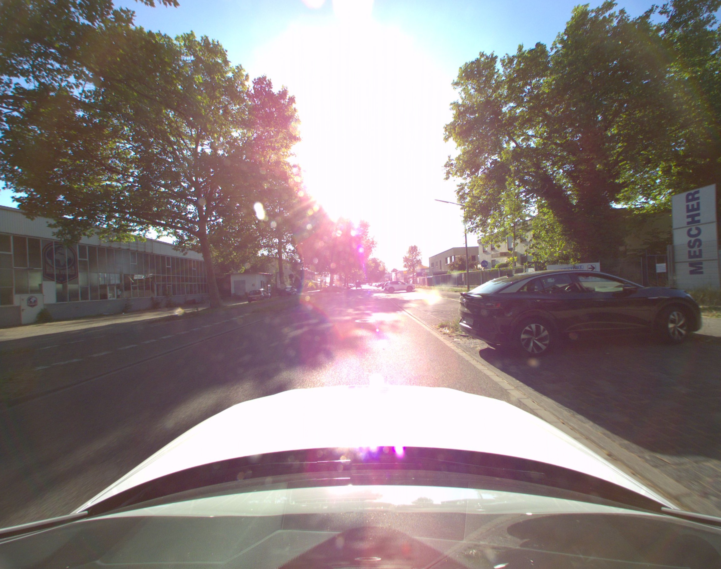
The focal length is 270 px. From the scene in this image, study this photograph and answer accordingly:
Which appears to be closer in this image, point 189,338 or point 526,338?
point 526,338

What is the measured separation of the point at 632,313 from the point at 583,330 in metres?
1.06

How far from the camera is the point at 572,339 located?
523 cm

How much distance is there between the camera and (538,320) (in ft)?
17.0

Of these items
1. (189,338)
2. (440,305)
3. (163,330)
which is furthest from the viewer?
(440,305)

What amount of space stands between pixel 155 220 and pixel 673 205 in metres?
24.5

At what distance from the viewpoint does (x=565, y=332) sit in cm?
510

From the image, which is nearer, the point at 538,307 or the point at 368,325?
the point at 538,307

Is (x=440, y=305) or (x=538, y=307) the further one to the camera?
(x=440, y=305)

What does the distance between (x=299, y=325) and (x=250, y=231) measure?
21460 millimetres

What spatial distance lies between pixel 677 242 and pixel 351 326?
46.1 feet

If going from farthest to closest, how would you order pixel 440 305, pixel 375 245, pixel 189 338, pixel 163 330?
1. pixel 375 245
2. pixel 440 305
3. pixel 163 330
4. pixel 189 338

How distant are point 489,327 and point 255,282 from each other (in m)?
40.3

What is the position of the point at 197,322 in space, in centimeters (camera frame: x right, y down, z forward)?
(-779, 181, 1253)

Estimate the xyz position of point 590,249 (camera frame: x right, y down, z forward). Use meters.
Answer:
(16.56, -2.46, 19.90)

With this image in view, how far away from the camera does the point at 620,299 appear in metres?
5.23

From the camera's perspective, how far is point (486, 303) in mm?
5342

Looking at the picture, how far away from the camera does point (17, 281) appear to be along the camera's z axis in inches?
753

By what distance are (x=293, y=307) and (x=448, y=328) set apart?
1353cm

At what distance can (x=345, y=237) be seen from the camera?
164ft

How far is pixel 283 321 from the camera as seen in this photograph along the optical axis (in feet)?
42.4

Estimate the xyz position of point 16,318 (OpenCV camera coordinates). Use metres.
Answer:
(-24.51, 2.48, 18.96)

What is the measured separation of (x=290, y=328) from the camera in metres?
10.2
